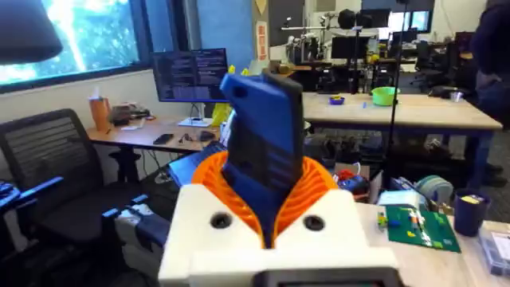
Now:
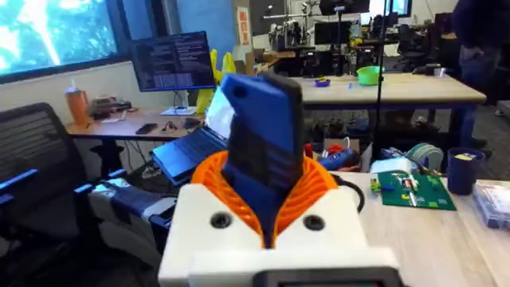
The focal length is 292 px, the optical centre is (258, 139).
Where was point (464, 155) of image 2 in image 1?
[471, 196]
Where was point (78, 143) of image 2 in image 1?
[98, 149]
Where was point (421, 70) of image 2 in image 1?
[437, 93]
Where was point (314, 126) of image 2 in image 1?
[326, 142]
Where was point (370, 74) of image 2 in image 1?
[385, 95]
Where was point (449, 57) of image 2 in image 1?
[466, 78]
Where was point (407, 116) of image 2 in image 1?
[420, 139]
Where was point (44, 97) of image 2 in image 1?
[69, 103]
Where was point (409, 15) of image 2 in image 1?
[428, 31]
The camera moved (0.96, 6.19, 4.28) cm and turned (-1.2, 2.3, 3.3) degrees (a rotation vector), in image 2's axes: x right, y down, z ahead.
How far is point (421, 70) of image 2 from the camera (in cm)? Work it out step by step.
Same point in image 1: (437, 93)
Lens distortion: small
With the camera's turn undone = (437, 93) rotated by (1.2, -2.3, -3.3) degrees = (419, 78)
Disparity in y = 78 − 70 = 8 px, too small to triangulate
Estimated depth ≈ 264.1 cm
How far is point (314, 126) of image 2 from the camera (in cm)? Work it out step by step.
Same point in image 1: (326, 142)
Lens distortion: small
With the camera's turn undone = (326, 142) rotated by (1.2, -2.3, -3.3) degrees = (314, 132)
Disparity in y = 132 − 126 = 6 px, too small to triangulate
Estimated depth ≈ 284.5 cm
